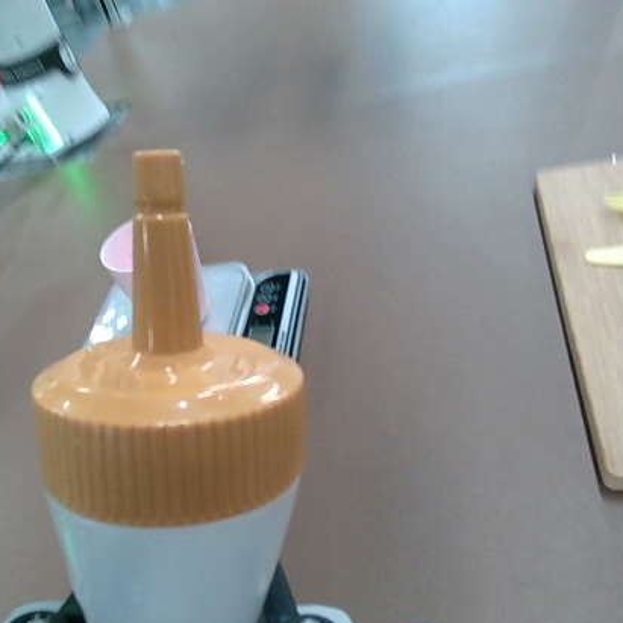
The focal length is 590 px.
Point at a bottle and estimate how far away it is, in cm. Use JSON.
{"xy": [170, 425], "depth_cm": 8.5}
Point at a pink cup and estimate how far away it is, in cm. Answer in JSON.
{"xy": [115, 250], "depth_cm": 47.2}
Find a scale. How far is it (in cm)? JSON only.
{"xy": [261, 306], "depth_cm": 52.6}
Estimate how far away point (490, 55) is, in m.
0.765
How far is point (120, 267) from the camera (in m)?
0.455
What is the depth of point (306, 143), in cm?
75.1
